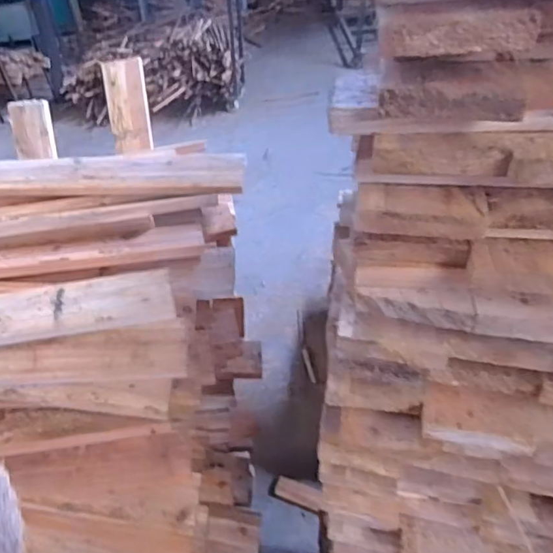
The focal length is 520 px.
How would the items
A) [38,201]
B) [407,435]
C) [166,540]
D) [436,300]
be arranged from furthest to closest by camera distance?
[38,201] → [166,540] → [407,435] → [436,300]

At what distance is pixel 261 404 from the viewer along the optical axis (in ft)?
7.735

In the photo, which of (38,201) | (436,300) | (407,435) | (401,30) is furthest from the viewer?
(38,201)

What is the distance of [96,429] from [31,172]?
0.499 meters

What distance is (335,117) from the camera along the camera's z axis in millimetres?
381

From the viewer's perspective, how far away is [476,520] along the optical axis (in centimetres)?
59.8

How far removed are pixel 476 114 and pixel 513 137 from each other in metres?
0.043

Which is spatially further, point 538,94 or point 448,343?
point 448,343

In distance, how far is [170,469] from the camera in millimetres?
710

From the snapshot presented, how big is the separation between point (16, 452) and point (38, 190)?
18.49 inches

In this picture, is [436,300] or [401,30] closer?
[401,30]

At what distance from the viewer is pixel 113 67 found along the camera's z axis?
3.419ft

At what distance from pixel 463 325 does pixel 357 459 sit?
9.29 inches

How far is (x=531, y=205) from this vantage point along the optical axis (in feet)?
1.236

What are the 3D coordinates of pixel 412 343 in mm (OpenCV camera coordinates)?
(101, 53, 438)

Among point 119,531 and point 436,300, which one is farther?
point 119,531

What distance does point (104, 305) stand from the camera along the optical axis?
0.719m

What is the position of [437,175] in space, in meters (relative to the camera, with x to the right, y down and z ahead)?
(0.102, -0.067, 0.373)

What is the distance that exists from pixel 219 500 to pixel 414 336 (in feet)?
2.059

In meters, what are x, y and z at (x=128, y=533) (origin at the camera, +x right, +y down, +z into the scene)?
(-0.211, 0.359, 0.704)

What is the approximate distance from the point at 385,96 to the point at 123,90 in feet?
2.826

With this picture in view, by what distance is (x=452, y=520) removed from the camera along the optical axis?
612 millimetres

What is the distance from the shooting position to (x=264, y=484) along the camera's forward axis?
5.855 feet
